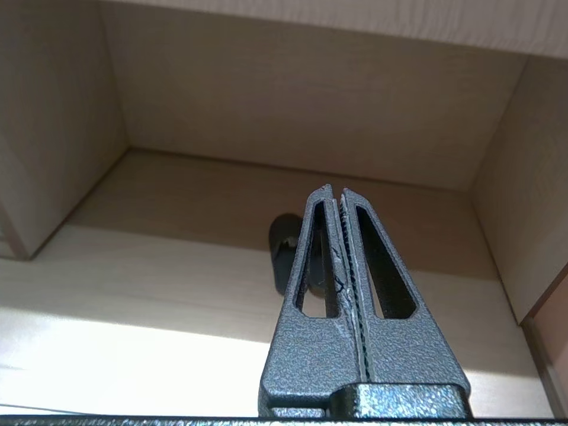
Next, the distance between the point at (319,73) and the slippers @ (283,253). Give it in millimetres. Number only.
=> 512
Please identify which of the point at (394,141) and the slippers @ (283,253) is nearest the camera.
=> slippers @ (283,253)
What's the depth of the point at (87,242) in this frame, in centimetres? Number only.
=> 99.9
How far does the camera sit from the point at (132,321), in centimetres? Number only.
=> 83.5
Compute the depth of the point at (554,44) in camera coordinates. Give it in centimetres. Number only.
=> 48.3
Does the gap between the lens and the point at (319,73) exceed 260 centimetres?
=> no
